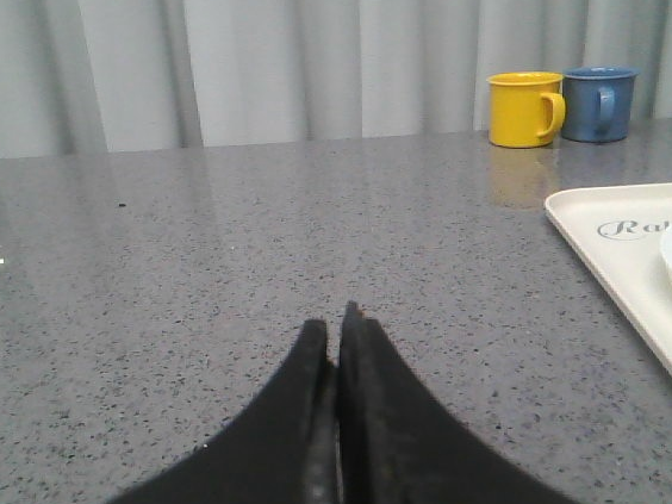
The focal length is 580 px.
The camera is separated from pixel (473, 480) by 6.5 cm.
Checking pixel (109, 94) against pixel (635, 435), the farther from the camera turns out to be pixel (109, 94).
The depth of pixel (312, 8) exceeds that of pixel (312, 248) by 25.7 cm.
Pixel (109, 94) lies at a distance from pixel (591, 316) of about 60.6 cm.
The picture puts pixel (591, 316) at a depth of 29.9 cm.
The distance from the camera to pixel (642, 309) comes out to 29.7 cm.
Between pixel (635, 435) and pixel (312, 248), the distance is 23.7 cm.
